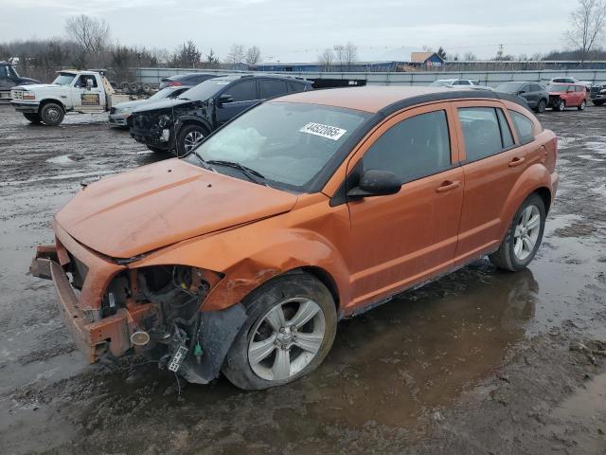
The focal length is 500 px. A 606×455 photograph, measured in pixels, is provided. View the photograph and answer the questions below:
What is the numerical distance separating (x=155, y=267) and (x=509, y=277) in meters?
3.55

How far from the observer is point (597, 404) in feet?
9.93

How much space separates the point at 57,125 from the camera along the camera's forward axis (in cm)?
1797

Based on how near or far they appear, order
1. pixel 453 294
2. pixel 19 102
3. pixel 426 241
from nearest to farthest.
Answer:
pixel 426 241 → pixel 453 294 → pixel 19 102

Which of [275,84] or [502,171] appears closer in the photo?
[502,171]

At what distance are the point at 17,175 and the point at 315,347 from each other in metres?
8.70

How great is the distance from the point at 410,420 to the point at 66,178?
8.46 metres

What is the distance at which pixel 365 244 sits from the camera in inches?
132

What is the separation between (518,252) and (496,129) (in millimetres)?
1264

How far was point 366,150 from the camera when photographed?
133 inches

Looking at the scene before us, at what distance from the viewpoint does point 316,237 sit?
3068 mm

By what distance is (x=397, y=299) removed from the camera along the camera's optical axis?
14.4ft

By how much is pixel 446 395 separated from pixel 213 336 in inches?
58.9

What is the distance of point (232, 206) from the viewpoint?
2.96 meters

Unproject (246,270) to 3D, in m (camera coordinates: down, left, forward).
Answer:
(0.24, 0.31, 2.72)

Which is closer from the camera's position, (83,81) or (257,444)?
(257,444)

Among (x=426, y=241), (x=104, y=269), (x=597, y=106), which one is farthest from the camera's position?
(x=597, y=106)

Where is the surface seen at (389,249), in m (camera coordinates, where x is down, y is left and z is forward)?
(0.16, -0.62, 3.53)

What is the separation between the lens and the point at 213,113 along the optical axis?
434 inches

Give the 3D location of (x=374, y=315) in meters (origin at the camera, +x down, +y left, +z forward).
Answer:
(0.73, -0.59, 4.11)

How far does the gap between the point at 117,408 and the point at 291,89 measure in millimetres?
10407

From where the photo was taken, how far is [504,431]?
9.11 feet

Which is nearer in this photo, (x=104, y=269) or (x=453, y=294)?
(x=104, y=269)
